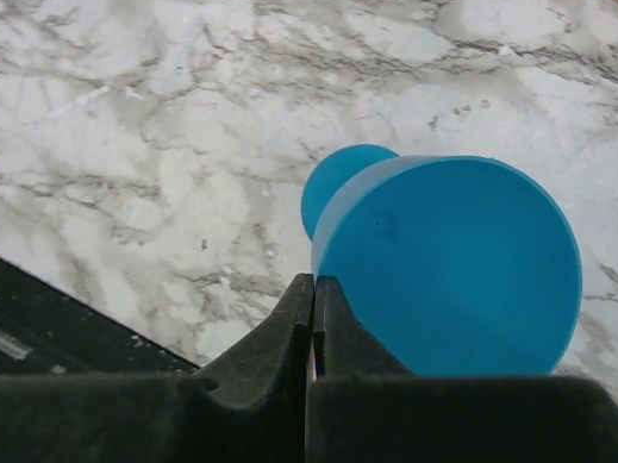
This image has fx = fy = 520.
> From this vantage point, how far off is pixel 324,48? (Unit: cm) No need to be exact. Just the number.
36
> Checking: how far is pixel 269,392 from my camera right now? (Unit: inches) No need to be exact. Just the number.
3
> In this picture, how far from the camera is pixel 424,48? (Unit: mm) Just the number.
347
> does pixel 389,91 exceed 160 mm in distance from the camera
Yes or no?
yes
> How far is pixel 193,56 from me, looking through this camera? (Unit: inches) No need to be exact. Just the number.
15
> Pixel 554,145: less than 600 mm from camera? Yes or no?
yes
